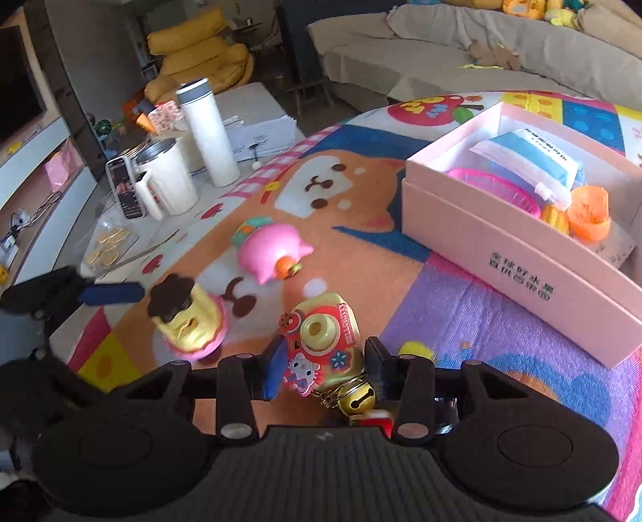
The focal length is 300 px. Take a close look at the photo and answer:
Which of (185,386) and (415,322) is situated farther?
(415,322)

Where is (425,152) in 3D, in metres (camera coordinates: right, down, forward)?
(0.071, -0.084, 0.191)

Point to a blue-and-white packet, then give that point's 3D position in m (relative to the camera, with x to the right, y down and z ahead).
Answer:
[529, 159], at (0.154, -0.085, 0.176)

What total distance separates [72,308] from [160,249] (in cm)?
15.2

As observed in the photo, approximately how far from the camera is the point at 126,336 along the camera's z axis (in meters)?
0.217

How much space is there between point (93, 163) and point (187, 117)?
252.0cm

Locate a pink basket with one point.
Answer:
[498, 190]

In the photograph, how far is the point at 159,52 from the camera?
1579 mm

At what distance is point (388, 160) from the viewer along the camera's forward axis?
0.313 meters

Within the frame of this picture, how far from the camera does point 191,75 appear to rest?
1.675 metres

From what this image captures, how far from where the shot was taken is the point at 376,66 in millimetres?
1109

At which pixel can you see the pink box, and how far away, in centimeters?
(517, 257), 15.4 centimeters

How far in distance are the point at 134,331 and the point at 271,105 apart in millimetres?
937

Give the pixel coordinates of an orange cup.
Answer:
[590,213]

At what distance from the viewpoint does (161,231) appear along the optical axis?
1.709 ft

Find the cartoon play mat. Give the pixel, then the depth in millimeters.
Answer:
(462,305), 185 millimeters

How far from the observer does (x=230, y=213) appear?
0.983 feet

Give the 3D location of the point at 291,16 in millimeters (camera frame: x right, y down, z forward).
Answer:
(-239, -1817, 1548)

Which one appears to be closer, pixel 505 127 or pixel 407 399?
pixel 407 399

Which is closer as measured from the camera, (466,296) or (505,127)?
(466,296)

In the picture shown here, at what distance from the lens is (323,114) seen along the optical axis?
5.680 feet

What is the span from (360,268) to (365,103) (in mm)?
1527
